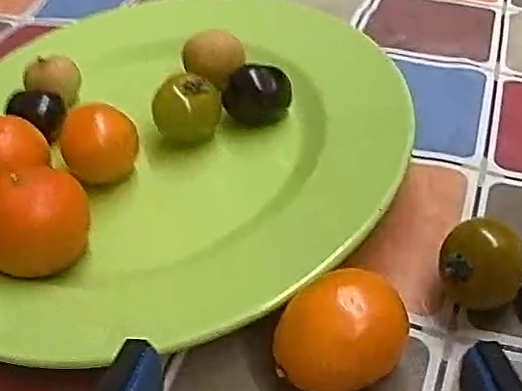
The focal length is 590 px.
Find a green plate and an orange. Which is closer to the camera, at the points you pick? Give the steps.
Green plate: at (220, 241), depth ≈ 19.8 cm
Orange: at (338, 330), depth ≈ 14.7 cm
Compare the depths: 14.7 < 19.8
Closer: orange
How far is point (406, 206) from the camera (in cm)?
21.2
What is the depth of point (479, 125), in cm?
24.5
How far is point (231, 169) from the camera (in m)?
0.226
